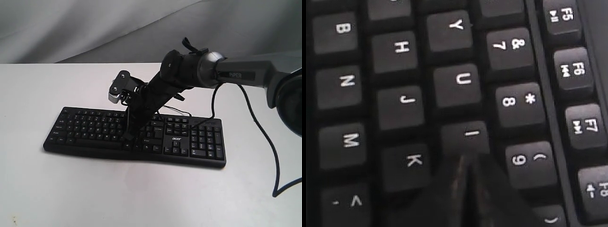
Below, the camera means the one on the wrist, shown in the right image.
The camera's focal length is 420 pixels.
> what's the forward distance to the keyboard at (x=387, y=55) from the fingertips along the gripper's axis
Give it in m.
Roughly 0.032 m ahead of the tips.
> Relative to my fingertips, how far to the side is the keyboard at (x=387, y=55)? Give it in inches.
1.0 in to the left, roughly.
